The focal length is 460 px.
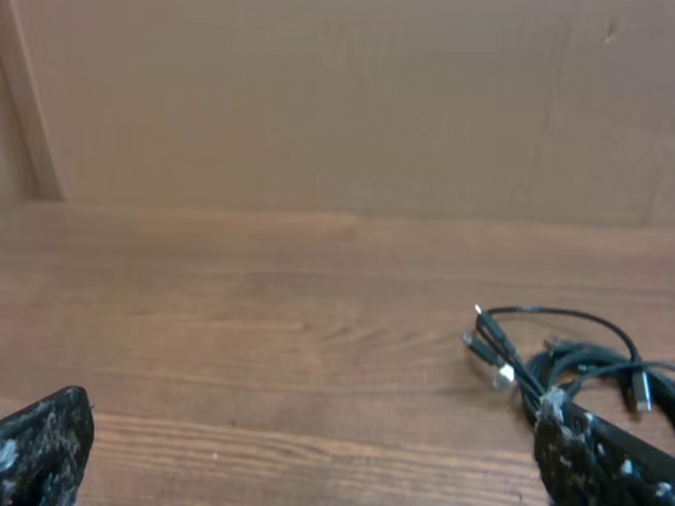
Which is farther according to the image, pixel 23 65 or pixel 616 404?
pixel 23 65

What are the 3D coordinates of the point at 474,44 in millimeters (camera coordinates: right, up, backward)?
(152, 232, -512)

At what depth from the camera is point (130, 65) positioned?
1.799ft

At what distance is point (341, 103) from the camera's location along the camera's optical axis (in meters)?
0.552

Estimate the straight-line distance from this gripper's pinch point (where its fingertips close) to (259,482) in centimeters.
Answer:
20.8

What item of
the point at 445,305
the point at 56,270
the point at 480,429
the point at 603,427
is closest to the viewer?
the point at 603,427

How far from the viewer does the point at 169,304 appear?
43.2 cm

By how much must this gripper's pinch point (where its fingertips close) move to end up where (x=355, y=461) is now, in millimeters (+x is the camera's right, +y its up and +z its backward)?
(15, -96, -189)

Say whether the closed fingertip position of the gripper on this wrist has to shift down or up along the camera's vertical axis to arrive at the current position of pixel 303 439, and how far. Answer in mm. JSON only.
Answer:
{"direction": "down", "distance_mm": 88}

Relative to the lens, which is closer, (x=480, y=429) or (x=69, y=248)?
(x=480, y=429)

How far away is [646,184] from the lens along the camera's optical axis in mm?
567

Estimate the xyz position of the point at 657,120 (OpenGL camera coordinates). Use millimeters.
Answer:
(366, 152, -532)

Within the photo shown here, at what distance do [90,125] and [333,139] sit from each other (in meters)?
0.322

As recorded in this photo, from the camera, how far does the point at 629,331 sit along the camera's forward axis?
399mm

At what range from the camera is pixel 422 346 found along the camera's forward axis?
14.96 inches

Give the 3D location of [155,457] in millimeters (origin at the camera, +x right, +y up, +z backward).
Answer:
(-116, -130, -284)

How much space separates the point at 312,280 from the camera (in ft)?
1.536

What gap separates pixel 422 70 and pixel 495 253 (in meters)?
0.225

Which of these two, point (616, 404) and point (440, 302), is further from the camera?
point (440, 302)

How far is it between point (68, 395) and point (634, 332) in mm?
439

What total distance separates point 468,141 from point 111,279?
438 mm

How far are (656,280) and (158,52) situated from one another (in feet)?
1.984

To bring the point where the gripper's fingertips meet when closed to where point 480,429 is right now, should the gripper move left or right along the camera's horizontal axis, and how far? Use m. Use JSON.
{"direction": "right", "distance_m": 0.099}

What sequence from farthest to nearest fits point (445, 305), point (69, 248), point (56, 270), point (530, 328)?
point (69, 248)
point (56, 270)
point (445, 305)
point (530, 328)

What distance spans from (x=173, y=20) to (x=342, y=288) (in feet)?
1.210

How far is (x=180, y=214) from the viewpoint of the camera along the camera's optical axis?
61.9 cm

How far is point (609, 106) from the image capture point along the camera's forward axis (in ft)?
1.738
